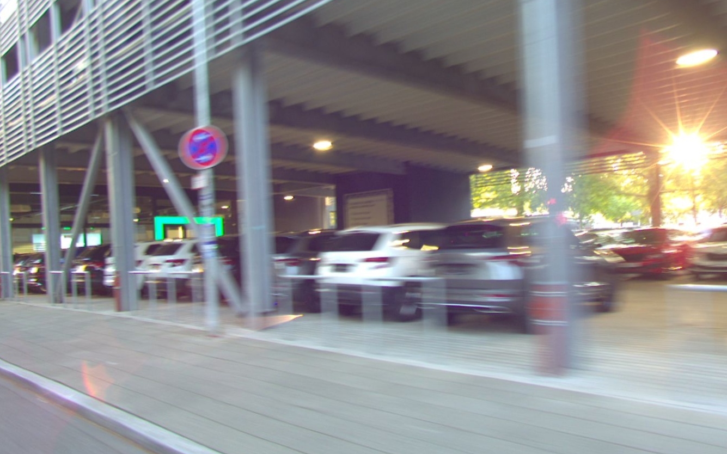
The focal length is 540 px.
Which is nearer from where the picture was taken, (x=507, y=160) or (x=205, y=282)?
(x=205, y=282)

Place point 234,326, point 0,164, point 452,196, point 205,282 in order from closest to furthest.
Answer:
point 234,326 → point 205,282 → point 0,164 → point 452,196

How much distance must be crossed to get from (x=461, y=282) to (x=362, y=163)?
60.3 feet

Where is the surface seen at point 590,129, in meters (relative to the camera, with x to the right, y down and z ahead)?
(7.82, -3.27, 18.31)

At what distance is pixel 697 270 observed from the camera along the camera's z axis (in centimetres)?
1383

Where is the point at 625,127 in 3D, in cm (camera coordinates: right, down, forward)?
(999, -370, 2014)

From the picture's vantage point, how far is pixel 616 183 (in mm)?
44238

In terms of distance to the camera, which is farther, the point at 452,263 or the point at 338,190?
the point at 338,190

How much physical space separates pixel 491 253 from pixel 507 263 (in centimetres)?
24

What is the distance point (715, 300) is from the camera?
385 inches

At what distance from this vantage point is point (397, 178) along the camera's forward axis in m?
27.5

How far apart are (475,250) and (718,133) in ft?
63.8

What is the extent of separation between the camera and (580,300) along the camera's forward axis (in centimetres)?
504

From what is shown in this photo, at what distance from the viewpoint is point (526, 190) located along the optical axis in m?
46.0

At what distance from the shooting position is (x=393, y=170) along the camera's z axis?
2651cm

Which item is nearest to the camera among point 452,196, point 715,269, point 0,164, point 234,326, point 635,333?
point 635,333

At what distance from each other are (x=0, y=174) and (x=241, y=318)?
1461 centimetres

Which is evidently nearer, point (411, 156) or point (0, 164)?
point (0, 164)

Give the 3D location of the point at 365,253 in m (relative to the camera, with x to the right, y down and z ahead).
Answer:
(0.05, 0.42, 8.62)

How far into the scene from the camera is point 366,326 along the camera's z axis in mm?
8597

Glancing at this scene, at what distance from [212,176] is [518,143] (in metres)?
13.8

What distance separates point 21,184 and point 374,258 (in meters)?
22.5

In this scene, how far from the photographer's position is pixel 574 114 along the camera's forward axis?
5.13 meters
